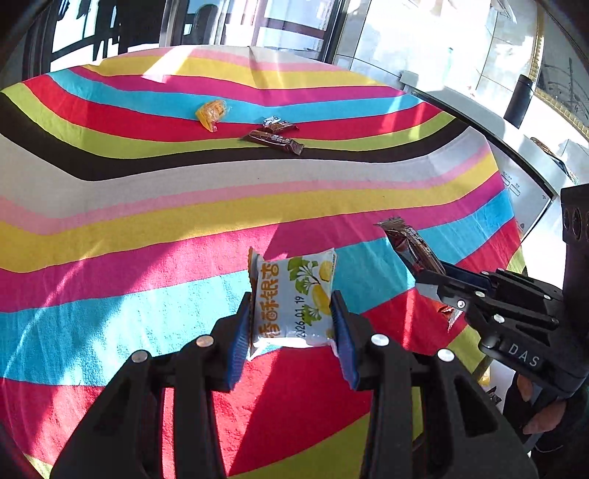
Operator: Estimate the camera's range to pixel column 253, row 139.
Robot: Roughly 13.1 inches.
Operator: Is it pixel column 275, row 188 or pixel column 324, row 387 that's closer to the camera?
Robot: Pixel column 324, row 387.
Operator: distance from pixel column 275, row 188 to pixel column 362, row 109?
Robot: Roughly 15.5 inches.
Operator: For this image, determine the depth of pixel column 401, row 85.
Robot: Roughly 24.5 inches.
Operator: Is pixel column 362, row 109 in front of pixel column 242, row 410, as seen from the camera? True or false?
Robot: False.
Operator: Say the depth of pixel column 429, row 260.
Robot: Roughly 5.6 inches.
